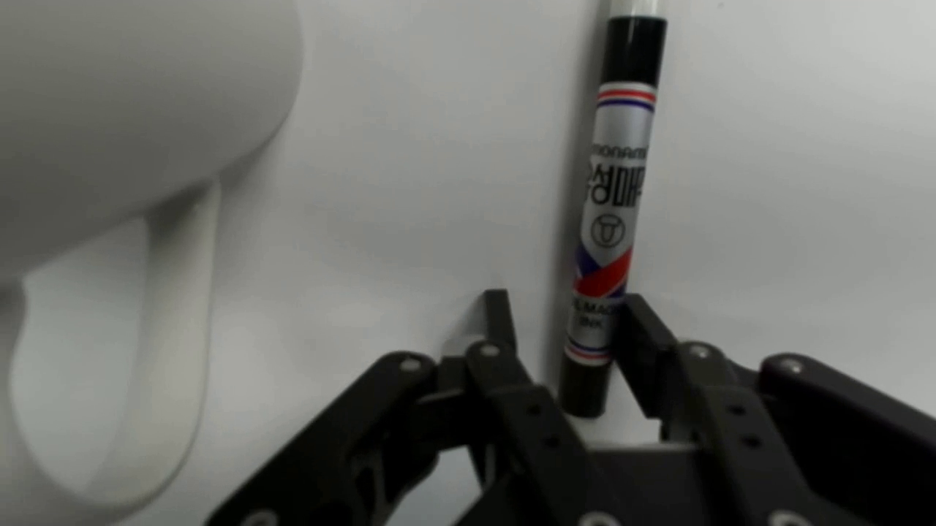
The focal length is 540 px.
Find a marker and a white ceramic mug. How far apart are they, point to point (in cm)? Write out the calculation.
Marker: pixel (625, 104), depth ≈ 14.1 cm
White ceramic mug: pixel (151, 85), depth ≈ 6.8 cm
Gap across the image ≈ 8.4 cm
Depth gap = 14.1 - 6.8 = 7.3 cm
Total distance = √(gap across the image² + depth gap²) = √(8.4² + 7.3²) = 11.1 cm
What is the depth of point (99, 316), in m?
0.17
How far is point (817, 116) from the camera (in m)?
0.16
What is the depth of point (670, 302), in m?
0.17
